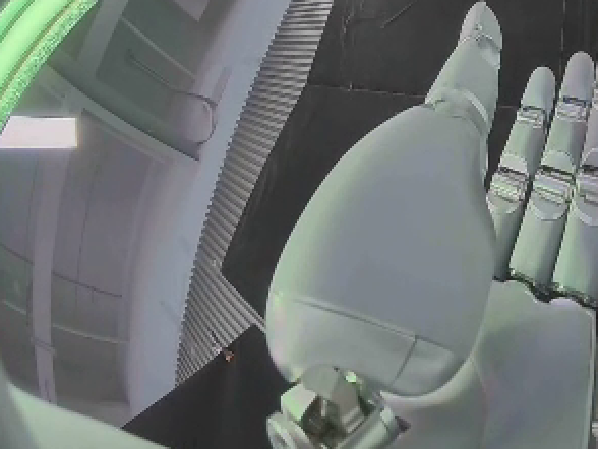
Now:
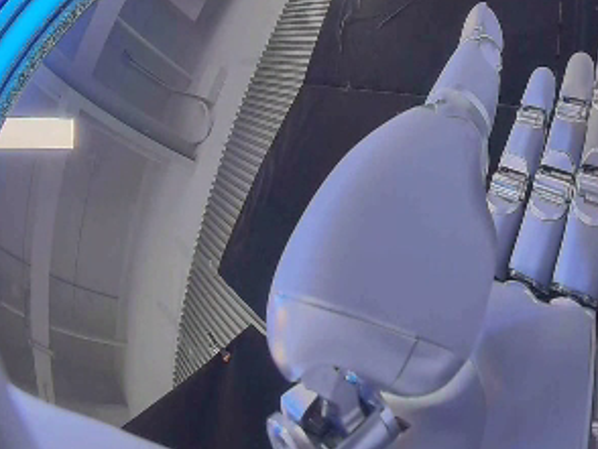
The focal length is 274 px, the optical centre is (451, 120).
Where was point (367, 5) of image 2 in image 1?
[370, 5]
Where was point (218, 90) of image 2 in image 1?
[221, 89]
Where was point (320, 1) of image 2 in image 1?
[323, 1]
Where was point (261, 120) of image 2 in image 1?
[264, 120]
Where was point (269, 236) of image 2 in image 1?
[272, 236]
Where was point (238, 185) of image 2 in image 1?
[242, 185]
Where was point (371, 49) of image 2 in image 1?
[374, 50]
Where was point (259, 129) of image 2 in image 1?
[262, 128]
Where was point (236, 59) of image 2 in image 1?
[240, 59]
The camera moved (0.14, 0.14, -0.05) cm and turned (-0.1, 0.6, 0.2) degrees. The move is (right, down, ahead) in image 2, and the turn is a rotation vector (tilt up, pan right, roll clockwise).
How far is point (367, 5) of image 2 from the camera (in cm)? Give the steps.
Match in image 1: (370, 5)
Lens distortion: too large to triangulate
Depth by eye ≈ 117.3 cm
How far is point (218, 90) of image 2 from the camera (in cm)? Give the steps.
Match in image 1: (221, 89)
Lens distortion: too large to triangulate
Depth by eye ≈ 140.5 cm
